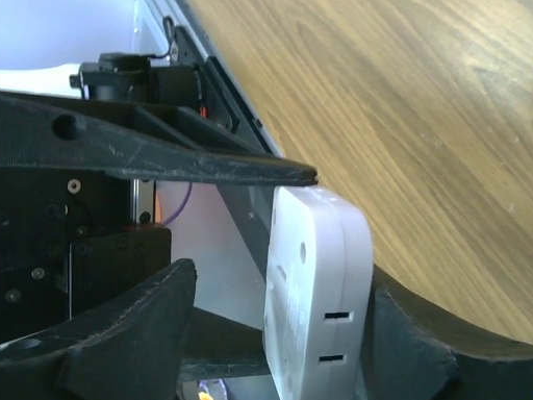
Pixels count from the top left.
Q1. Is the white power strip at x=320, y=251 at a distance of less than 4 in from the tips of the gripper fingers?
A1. yes

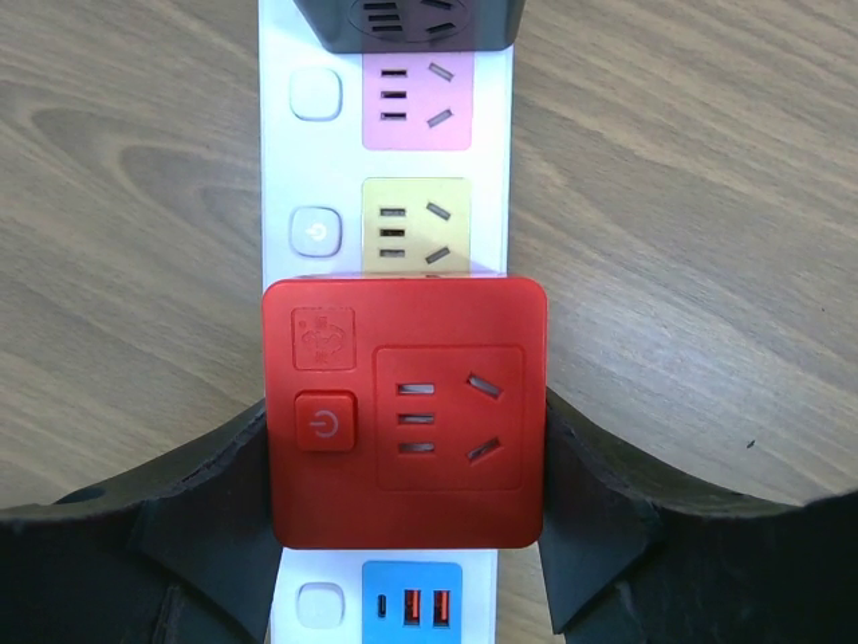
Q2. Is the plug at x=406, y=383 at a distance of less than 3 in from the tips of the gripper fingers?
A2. yes

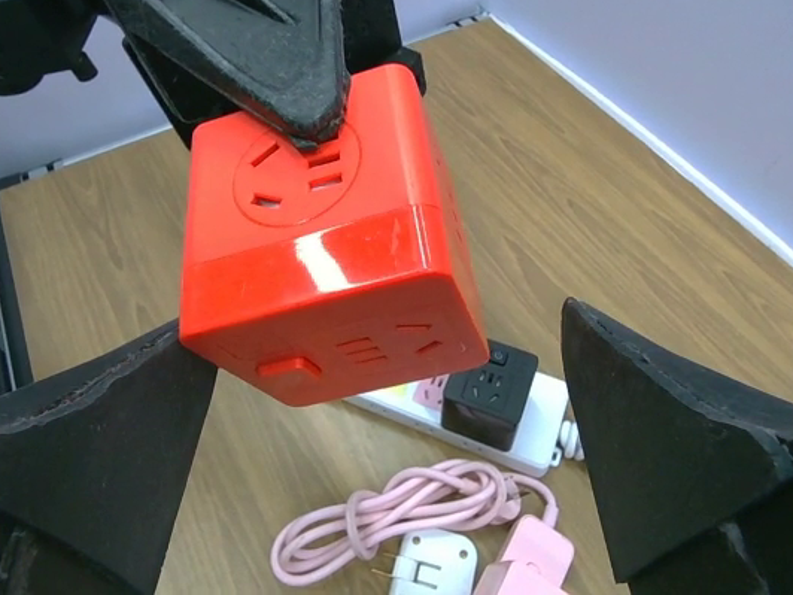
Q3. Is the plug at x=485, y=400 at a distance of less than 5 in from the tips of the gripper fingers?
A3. no

